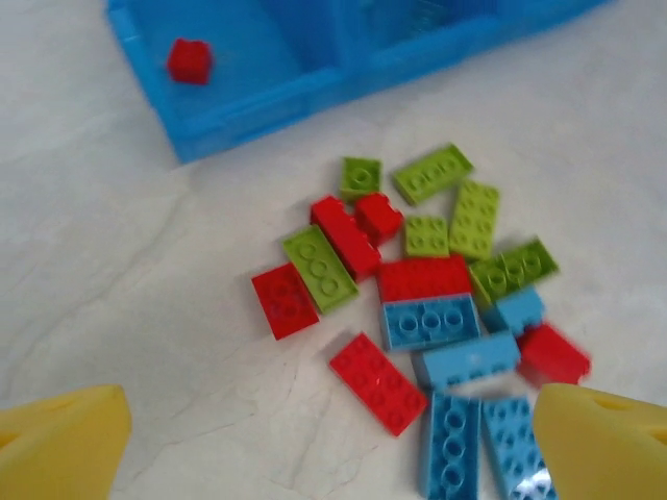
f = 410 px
Looking at the picture, what's the actual width of the red lego at <365, 369>? Give it in cm. Tell me briefly.
=> 3.0 centimetres or so.
Along its longest axis, how long is the red lego at <365, 369>? Give it in cm. Answer in a sentence.
=> I make the red lego at <365, 369> about 6.2 centimetres.
Compute the depth of the lime brick at <329, 285> in camera coordinates. Give it in cm. Tell me briefly.
=> Estimated at 30.0 centimetres.
need distance the red lego at <365, 369> to the lime brick at <329, 285>
Give it in cm. Tell me briefly.
=> Around 6.5 centimetres, point to point.
